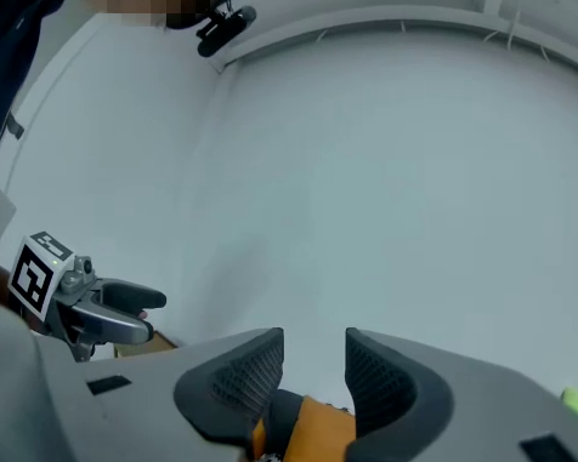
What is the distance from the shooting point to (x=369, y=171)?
0.73 m

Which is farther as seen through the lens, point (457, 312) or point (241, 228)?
point (241, 228)

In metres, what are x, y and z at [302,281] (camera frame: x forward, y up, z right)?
(0.757, -0.216, 0.057)

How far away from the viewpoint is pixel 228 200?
1.01 m

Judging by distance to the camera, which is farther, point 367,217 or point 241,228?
point 241,228

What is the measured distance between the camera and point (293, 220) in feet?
2.72

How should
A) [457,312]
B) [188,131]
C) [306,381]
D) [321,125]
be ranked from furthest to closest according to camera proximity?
[188,131], [321,125], [306,381], [457,312]

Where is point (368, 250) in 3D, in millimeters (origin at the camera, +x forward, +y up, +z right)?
(675, -76, 311)

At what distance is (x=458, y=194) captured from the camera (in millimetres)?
559

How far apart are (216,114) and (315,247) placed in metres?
1.24

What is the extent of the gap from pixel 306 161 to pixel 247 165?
0.36 metres

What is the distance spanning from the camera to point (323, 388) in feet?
2.04

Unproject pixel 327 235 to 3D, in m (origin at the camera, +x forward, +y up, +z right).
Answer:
(0.754, -0.020, 0.159)

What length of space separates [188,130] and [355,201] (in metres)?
1.20

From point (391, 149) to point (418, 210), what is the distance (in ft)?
0.99

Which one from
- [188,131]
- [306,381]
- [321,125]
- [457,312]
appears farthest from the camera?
[188,131]

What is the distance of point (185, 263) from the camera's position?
1.07 meters

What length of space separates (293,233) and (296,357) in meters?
0.55

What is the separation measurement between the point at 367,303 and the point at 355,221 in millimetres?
334

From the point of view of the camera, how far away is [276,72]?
44.27 inches

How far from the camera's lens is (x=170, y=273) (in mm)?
1100

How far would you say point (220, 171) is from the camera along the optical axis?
109.0cm
